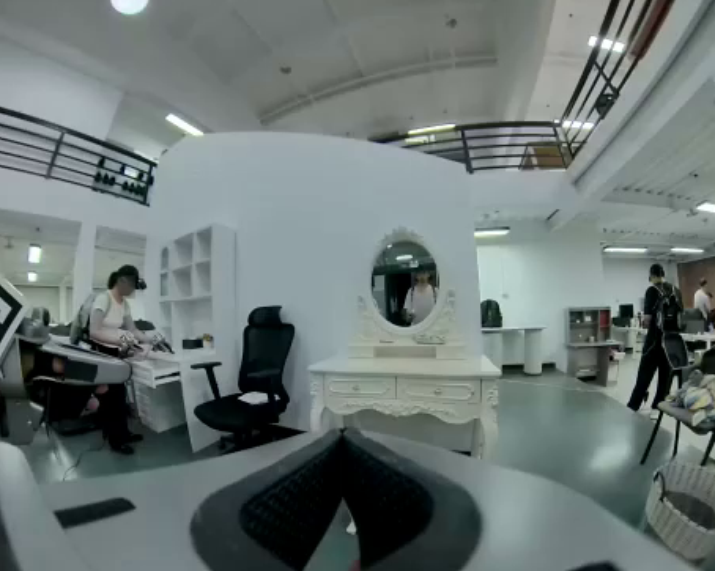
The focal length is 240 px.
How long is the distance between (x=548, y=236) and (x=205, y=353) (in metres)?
5.04

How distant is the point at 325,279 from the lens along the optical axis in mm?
1687

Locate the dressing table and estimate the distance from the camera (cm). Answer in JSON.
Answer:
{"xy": [405, 381], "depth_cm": 106.6}

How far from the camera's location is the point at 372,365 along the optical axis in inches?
48.18

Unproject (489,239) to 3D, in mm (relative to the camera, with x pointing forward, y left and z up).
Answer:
(3805, -2243, 815)

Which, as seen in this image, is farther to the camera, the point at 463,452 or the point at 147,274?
the point at 147,274

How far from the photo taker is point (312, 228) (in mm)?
1757

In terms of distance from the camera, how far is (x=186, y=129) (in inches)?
147.08

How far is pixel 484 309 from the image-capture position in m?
3.50

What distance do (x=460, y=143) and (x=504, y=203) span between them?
1131 millimetres

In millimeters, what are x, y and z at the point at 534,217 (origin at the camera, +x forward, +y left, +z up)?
(3520, -3002, 1214)

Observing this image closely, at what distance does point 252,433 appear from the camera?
4.838ft

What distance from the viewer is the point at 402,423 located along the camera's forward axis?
4.691 ft

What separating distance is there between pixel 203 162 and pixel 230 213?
0.94m

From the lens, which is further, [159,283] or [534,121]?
[534,121]

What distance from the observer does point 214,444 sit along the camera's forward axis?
145.0cm

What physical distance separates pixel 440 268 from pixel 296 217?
113.3 centimetres
